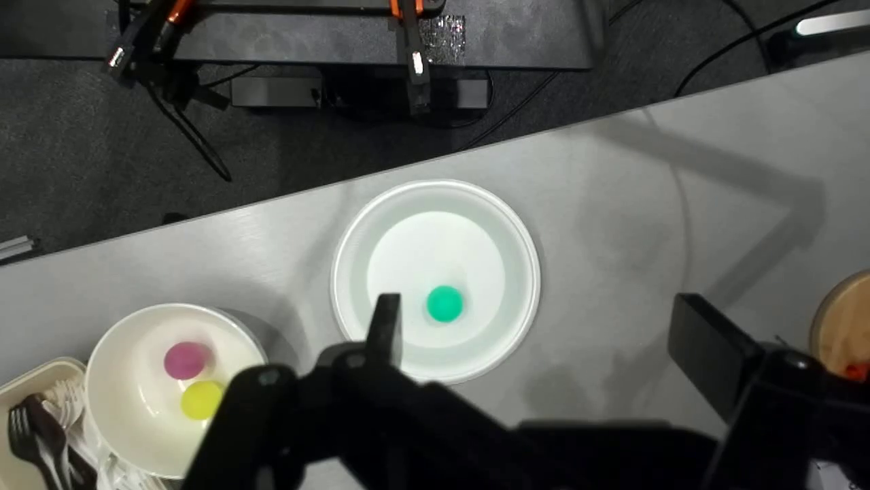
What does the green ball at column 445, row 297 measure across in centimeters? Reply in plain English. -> Width-wise, the green ball at column 445, row 297 comes in at 3.8cm.
